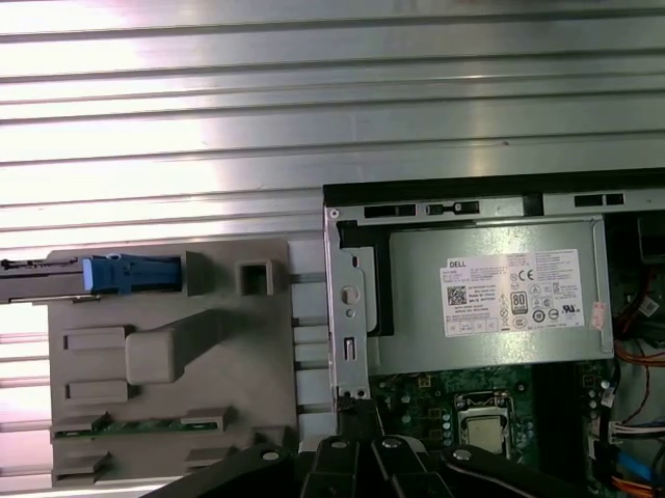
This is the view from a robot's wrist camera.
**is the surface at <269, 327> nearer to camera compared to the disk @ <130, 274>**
Nope

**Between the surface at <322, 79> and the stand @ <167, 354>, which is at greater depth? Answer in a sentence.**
Between the surface at <322, 79> and the stand @ <167, 354>, the one lying at greater depth is the surface at <322, 79>.

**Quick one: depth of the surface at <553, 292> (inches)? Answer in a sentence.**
Relative to the camera, the surface at <553, 292> sits at a depth of 8.8in.

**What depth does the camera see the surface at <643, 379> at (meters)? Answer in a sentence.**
The distance between the lens and the surface at <643, 379> is 0.359m.

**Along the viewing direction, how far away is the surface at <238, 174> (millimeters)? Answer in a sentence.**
Relative to the camera, the surface at <238, 174> sits at a depth of 381mm.

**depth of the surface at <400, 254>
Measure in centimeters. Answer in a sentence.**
The distance from the camera to the surface at <400, 254> is 22.0cm.

